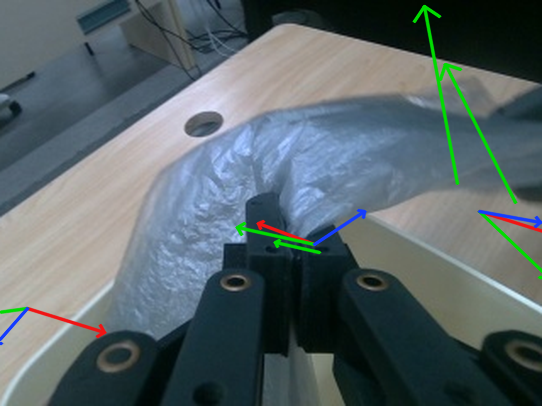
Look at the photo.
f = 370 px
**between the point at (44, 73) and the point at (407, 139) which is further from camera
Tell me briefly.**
The point at (44, 73) is the more distant one.

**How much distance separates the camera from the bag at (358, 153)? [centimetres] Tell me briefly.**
Around 10.9 cm.

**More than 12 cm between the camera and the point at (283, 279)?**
no

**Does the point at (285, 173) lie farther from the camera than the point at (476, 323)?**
no

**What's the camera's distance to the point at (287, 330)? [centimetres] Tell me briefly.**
Somewhere near 7.9 cm.

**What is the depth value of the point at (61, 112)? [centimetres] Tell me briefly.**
It's roughly 160.5 cm from the lens.

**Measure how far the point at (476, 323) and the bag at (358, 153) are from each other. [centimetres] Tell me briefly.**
My estimate is 9.0 cm.

